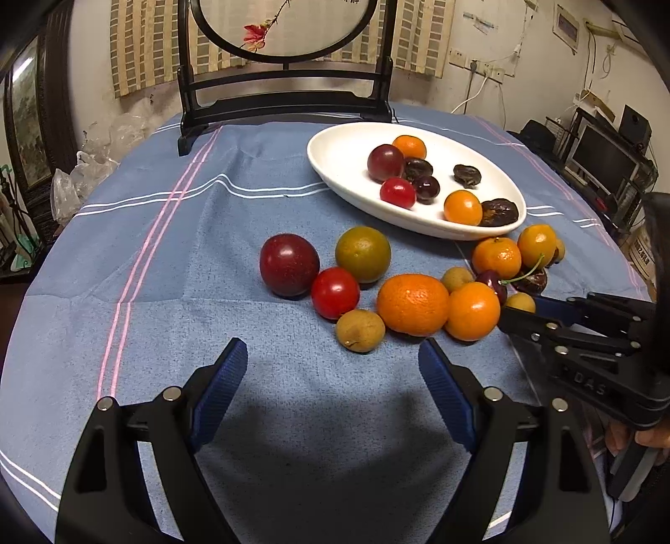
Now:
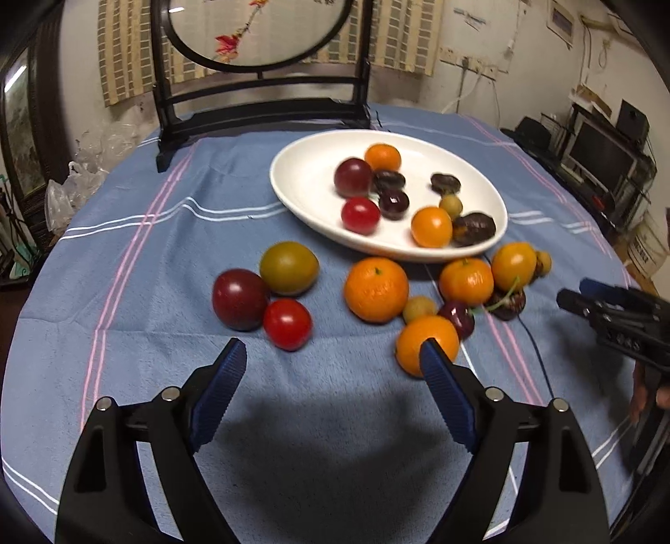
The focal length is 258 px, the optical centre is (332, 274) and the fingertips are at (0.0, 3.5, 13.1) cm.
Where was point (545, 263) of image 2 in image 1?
[560, 249]
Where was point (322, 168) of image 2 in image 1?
[352, 155]
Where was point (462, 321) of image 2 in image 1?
[497, 291]
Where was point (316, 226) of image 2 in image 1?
[359, 201]
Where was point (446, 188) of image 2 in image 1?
[468, 178]
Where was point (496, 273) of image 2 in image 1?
[523, 250]
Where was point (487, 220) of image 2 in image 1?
[511, 205]
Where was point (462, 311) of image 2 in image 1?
[496, 283]
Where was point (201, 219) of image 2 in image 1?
[235, 196]
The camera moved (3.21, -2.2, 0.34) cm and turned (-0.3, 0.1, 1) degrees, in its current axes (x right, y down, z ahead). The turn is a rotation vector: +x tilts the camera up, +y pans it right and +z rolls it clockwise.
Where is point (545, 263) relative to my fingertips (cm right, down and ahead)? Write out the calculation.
Same point in image 1: (560, 249)
Lens distortion: too large to triangulate
Depth by eye: about 19.8 cm
Right of the camera: about 22.0 cm
Down from the camera: about -1.2 cm
From the fingertips = (right, down, depth) - fingertips = (22.0, -1.2, 19.8) - (0.0, 3.5, 13.1) = (22.0, -4.7, 6.7) cm
If I closed now, would that point be between the fingertips? no
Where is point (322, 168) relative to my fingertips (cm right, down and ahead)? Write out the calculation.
Same point in image 1: (352, 155)
Lens distortion: too large to triangulate
Depth by eye: about 29.0 cm
Right of the camera: about -1.2 cm
Down from the camera: about -12.7 cm
From the fingertips = (right, down, depth) - fingertips = (-1.2, -12.7, 29.0) - (0.0, 3.5, 13.1) = (-1.2, -16.2, 15.9) cm
If I closed now, would that point be between the fingertips? no
